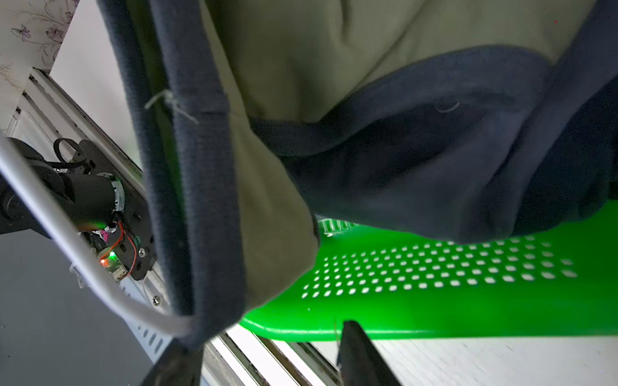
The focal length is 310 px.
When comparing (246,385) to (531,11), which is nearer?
(531,11)

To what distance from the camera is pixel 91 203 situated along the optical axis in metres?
0.313

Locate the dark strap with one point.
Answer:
(204, 174)

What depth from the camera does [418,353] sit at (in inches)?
9.84

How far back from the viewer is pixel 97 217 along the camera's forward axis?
32.1 cm

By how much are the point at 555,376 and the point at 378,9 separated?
0.765 ft

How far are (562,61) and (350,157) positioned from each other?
0.090m

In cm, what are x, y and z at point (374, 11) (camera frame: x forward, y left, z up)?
(12.3, -2.6, 6.8)

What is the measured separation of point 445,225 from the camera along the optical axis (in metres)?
0.167

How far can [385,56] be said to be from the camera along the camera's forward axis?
0.134m

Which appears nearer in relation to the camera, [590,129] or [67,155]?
[590,129]

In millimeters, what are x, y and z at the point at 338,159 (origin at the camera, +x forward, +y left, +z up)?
(171, -15, 18)

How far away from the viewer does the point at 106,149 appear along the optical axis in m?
0.377

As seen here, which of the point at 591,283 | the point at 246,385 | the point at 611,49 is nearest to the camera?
the point at 611,49

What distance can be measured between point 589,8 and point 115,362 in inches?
18.71

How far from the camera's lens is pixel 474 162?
0.153 metres

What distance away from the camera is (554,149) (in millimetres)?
143

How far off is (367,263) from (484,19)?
0.139 m
